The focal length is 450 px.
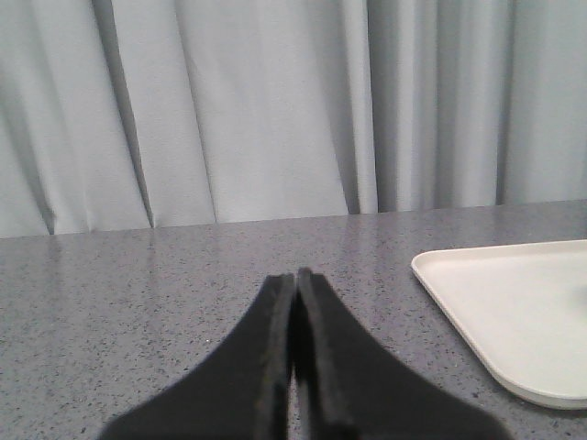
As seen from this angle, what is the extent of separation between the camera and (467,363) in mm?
292

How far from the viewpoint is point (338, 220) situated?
0.619 metres

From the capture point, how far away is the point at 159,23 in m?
0.571

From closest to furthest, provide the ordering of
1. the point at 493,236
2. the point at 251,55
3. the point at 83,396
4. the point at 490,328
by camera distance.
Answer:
the point at 83,396, the point at 490,328, the point at 493,236, the point at 251,55

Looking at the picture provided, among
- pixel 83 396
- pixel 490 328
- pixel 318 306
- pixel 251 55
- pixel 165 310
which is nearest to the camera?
pixel 318 306

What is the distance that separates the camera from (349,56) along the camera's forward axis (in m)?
0.607

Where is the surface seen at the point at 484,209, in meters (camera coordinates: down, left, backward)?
(0.014, -0.266, -0.632)

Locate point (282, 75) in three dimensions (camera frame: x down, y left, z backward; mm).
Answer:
(-166, 16, -604)

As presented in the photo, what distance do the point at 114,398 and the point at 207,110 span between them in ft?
1.372

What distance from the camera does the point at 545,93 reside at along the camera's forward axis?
2.084 ft

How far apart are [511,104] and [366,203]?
0.843ft

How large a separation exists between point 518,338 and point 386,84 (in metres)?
0.414

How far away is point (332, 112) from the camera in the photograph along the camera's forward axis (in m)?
0.630

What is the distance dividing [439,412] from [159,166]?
59.9 centimetres

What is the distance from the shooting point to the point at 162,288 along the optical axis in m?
0.439

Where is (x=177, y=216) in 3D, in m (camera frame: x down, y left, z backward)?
(0.024, 0.166, -0.640)

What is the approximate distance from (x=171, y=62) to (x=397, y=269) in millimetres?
386

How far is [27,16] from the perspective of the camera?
0.578 metres

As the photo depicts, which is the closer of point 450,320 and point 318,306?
point 318,306

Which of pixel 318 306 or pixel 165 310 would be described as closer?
pixel 318 306

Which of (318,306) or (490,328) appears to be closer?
(318,306)

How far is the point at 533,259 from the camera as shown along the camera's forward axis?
440 mm

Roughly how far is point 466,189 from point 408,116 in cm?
13.8
